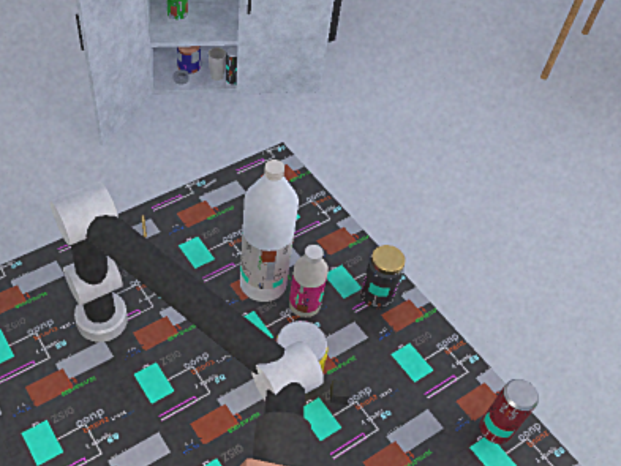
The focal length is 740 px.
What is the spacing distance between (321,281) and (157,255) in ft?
1.166

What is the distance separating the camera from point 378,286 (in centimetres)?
130.8

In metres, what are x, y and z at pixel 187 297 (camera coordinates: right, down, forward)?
(-0.166, 0.088, 0.985)

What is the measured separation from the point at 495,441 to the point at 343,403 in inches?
9.82

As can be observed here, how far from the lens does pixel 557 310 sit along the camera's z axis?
7.423 feet

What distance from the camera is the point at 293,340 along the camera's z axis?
1195mm

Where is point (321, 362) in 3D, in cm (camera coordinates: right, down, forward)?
(1.8, 21.0, 119.6)

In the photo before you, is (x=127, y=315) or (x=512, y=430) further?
(x=127, y=315)

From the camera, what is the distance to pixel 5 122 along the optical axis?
8.234ft

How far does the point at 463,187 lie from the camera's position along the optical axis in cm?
254.1

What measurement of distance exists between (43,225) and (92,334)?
1134mm

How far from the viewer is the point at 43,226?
88.48 inches

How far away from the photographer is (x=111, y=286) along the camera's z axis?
1168 millimetres

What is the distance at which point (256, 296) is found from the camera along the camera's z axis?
4.388 feet

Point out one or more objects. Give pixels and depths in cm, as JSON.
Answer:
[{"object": "can", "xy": [509, 411], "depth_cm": 114.0}, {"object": "jar", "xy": [383, 277], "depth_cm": 128.5}, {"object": "bottle", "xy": [267, 234], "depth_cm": 119.5}]

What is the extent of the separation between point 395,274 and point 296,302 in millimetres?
182
